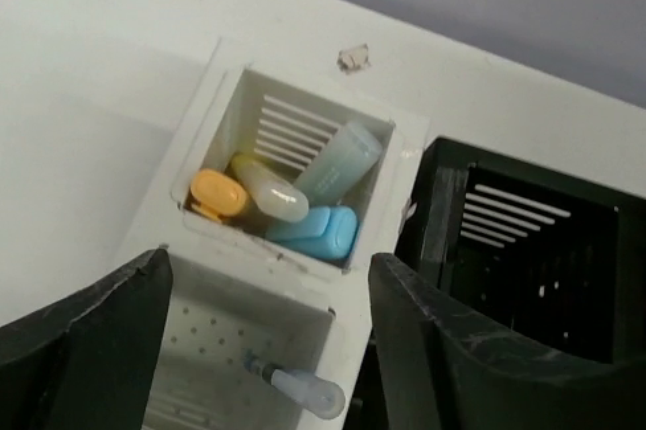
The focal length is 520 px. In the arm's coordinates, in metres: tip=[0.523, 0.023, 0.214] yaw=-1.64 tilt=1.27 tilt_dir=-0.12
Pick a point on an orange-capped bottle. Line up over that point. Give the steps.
Orange-capped bottle: pixel (221, 193)
Going straight down, the gripper lands at: (231, 339)
Error right in the picture ≈ -0.013 m
Error up in the picture ≈ 0.044 m
Picture right, in the arm's axes = (cos(yaw), sin(yaw)) = (cos(-1.64), sin(-1.64)) = (-0.069, -0.998)
Picture up, in the arm's axes = (-sin(yaw), cos(yaw)) = (0.998, -0.069)
Move = error right × picture right + error up × picture up = -0.013 × (-0.069, -0.998) + 0.044 × (0.998, -0.069) = (0.045, 0.010) m
New position = tip + move = (0.523, 0.023) + (0.045, 0.010) = (0.568, 0.033) m
Distance to move = √(0.045² + 0.010²) = 0.046 m
Already lined up (within 0.02 m)? 0.046 ≥ 0.02, so no
